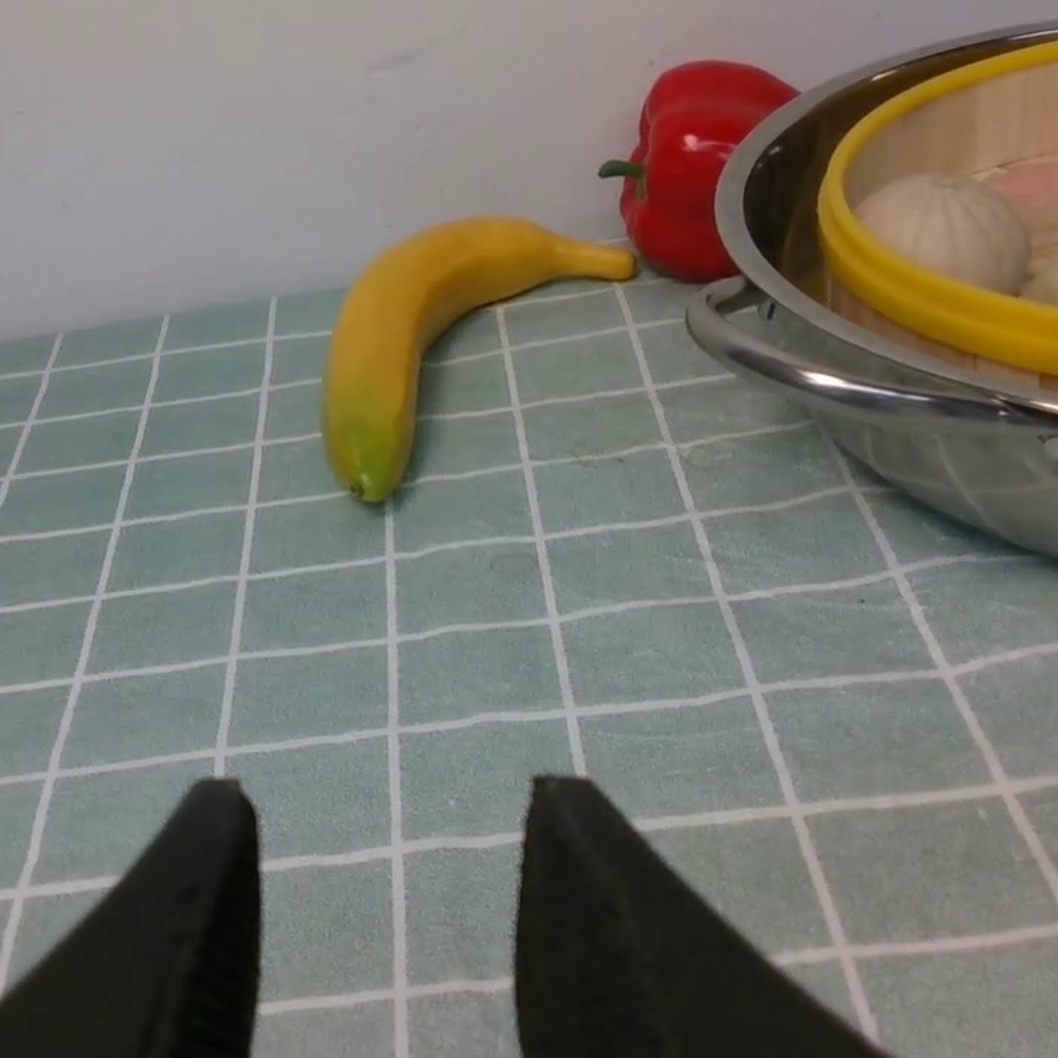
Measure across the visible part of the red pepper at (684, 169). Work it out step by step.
Physical size: about 7.8 cm
Edges: (651, 265), (723, 60)
Size in the image = sqrt((723 - 651)^2 + (265 - 60)^2) = 217 px
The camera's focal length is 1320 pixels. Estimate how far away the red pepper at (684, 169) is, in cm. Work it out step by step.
Distance = focal length * physical size / size in the image = 1320 * 7.8 / 217 = 47.4 cm
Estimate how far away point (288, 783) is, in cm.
33.6
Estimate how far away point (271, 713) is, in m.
0.36
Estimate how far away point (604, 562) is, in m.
0.39
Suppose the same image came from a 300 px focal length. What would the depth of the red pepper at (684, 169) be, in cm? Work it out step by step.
Distance = focal length * physical size / size in the image = 300 * 7.8 / 217 = 10.8 cm
